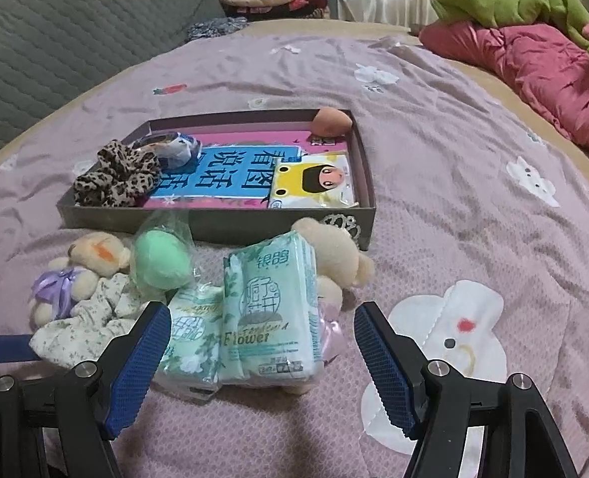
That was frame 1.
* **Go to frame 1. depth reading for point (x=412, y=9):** 77.4 inches
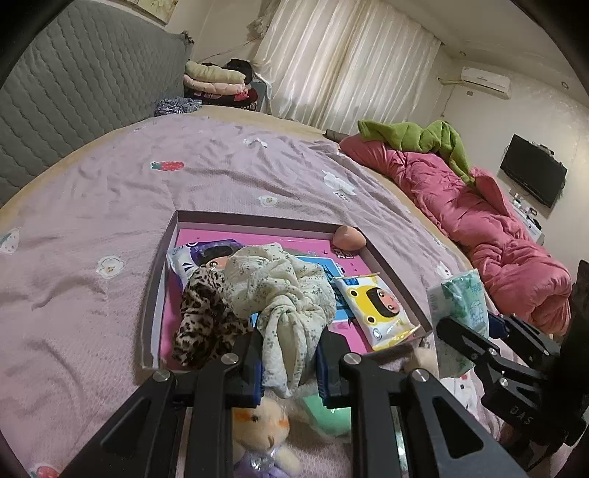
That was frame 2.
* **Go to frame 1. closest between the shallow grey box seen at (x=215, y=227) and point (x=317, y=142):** the shallow grey box seen at (x=215, y=227)
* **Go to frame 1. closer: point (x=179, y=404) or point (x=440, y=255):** point (x=179, y=404)
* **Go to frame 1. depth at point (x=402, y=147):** 13.8 inches
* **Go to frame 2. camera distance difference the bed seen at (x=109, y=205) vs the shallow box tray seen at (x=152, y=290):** 3.4 inches
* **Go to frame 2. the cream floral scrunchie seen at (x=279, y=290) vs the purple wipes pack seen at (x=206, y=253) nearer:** the cream floral scrunchie
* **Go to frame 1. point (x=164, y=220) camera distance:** 8.4 inches
